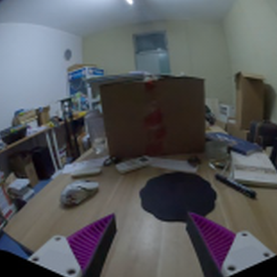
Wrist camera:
How far from the camera would you say the large cardboard box @ <149, 120> is?
1: 0.294 metres 2: 0.607 metres 3: 1.254 metres
=> 2
Distance from camera to the wooden table @ <143, 250>: does it exceed 0.34 metres?
1: Yes 2: No
=> 2
From where this photo was taken, how far away is the mouse @ <81, 192>?
1: 0.753 metres 2: 0.389 metres
=> 2
Looking at this photo, what's the depth of the surface at <95, 95>?
1: 11.186 metres 2: 5.286 metres 3: 7.690 metres 4: 3.634 metres
=> 4
